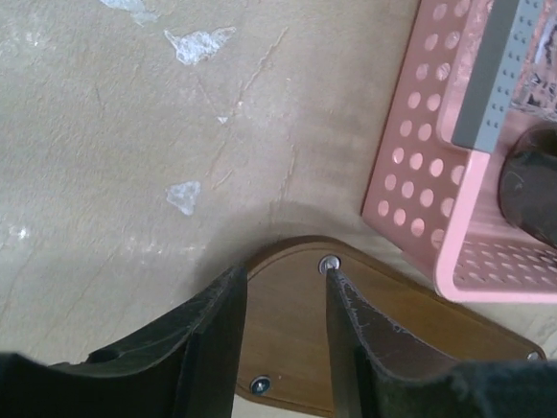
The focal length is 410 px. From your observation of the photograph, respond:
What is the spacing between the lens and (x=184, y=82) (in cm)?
19.2

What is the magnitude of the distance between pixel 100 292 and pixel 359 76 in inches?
6.81

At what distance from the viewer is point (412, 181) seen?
0.656 feet

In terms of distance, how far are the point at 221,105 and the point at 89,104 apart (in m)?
0.06

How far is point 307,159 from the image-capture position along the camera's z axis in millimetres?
225

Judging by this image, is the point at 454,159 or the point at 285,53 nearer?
the point at 454,159

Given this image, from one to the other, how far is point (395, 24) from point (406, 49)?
0.01 metres

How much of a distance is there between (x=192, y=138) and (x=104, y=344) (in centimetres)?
11.4

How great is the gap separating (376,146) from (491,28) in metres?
0.10

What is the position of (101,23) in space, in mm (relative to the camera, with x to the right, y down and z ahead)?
(-73, -76, 173)

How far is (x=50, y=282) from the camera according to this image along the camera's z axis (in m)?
0.20

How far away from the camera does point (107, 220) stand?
0.651 feet

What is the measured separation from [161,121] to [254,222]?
0.232ft

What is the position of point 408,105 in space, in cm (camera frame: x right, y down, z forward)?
(6.8, -5.4, 21.2)

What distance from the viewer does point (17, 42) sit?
0.17 m

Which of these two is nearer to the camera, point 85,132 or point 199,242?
point 85,132

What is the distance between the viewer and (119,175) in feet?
0.64

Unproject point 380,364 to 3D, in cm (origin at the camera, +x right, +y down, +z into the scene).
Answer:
(1.6, 2.5, 6.5)

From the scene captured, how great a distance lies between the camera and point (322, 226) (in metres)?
0.24

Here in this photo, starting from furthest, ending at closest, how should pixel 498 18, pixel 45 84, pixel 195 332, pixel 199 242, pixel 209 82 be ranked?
pixel 199 242 > pixel 209 82 > pixel 45 84 > pixel 498 18 > pixel 195 332

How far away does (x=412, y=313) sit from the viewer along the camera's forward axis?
0.834ft

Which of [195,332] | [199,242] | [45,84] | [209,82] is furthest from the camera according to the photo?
[199,242]
